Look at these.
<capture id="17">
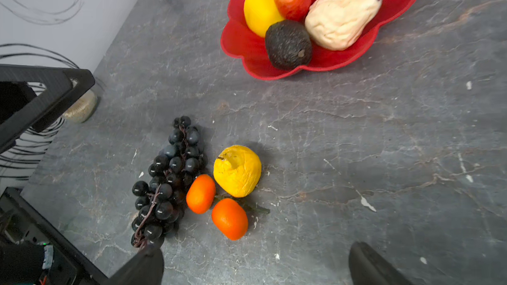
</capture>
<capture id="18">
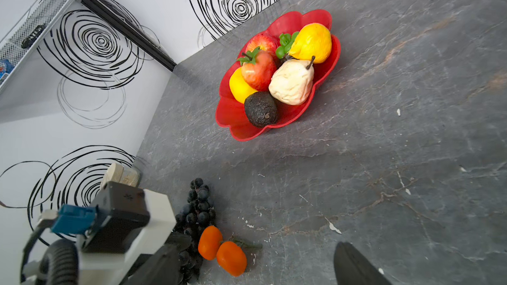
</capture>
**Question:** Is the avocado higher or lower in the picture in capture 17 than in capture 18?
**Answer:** higher

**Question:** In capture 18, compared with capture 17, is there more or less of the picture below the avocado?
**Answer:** less

